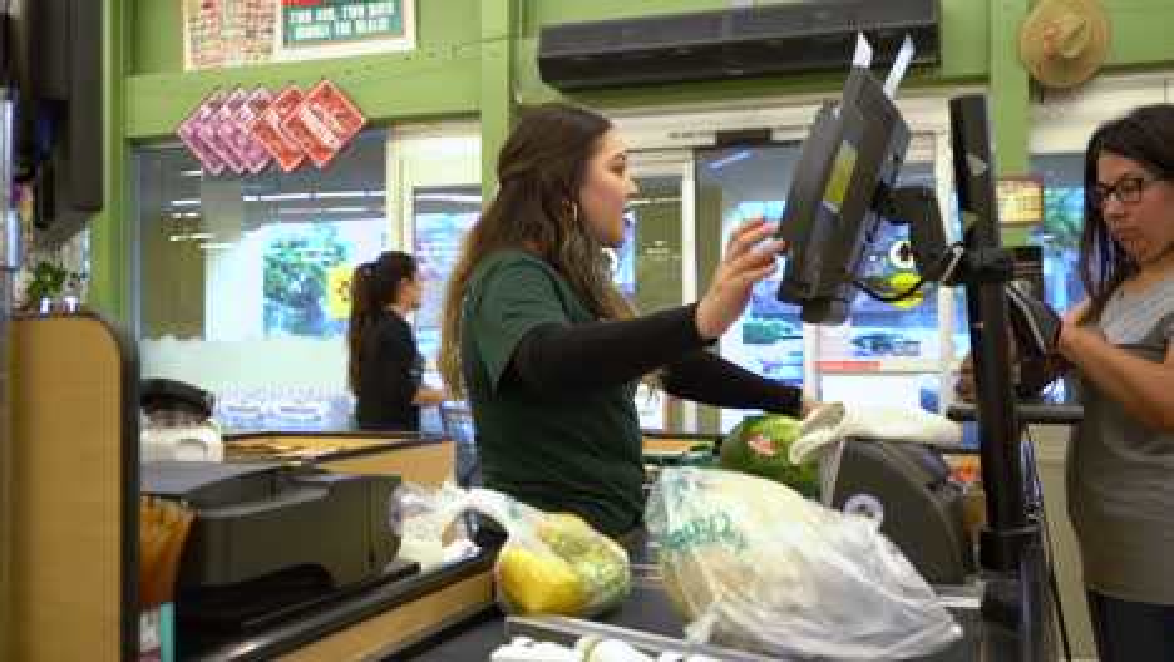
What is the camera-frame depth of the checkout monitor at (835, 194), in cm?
108.8
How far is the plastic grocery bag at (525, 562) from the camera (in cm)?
104.0
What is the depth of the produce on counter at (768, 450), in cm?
147.4
